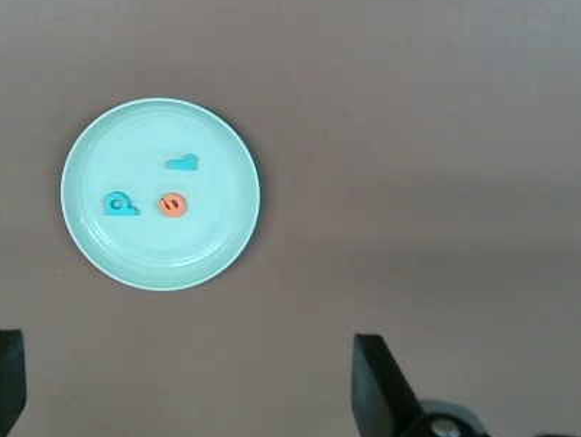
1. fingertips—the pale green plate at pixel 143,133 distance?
Roughly 16.3 in.
